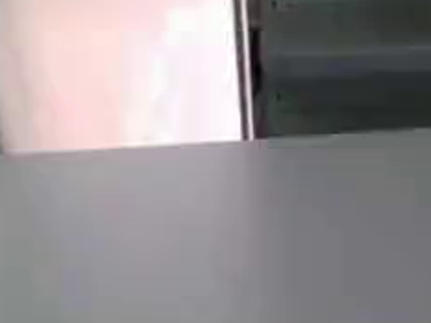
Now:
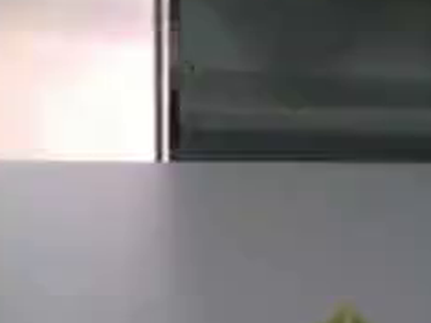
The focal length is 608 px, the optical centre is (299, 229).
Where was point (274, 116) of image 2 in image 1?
[371, 54]
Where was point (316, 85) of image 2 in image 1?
[417, 11]
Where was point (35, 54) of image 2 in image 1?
[109, 1]
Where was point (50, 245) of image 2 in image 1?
[89, 290]
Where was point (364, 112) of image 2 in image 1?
out of view
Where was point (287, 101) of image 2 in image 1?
[385, 35]
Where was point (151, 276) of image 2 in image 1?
out of view
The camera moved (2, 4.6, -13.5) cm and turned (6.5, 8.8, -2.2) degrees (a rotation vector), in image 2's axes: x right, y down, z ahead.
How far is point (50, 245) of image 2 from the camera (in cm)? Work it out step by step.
Match in image 1: (89, 290)
Lens distortion: small
Corrected for the turn = (89, 290) rotated by (-6.5, -8.8, 2.2) degrees = (-31, 357)
Disparity in y = 357 - 245 = 112 px
Pixels from centre = 357 - 229 = 128 px
Depth = (focal length × move down - pixels from centre × move ahead) / disparity = (608 × 4.6 - 128 × (-13.5)) / 112 = (2796.8 - (-1728)) / 112 = 4524.8 / 112 = 40.4 cm
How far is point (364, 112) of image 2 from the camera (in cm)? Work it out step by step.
Match in image 1: out of view, so can't triangulate
Depth ≈ 121.0 cm
